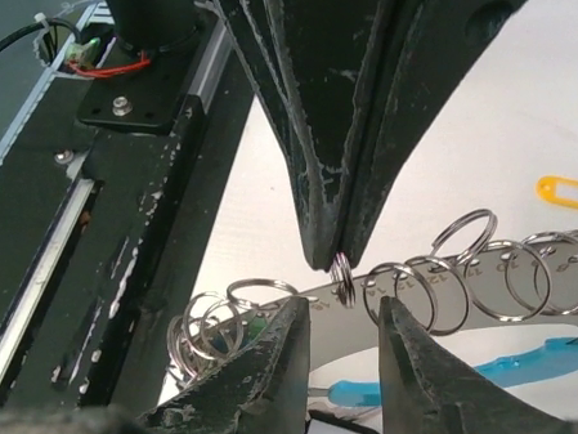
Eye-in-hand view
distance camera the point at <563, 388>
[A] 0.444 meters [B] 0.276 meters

B

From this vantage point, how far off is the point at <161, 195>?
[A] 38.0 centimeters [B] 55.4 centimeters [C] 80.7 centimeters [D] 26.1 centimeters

A

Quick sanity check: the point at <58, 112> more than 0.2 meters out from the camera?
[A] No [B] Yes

B

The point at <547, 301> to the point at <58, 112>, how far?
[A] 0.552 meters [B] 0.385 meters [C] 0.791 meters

B

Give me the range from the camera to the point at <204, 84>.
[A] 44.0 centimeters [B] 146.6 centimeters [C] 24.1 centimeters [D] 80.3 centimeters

A

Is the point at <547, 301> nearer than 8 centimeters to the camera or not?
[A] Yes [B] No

B

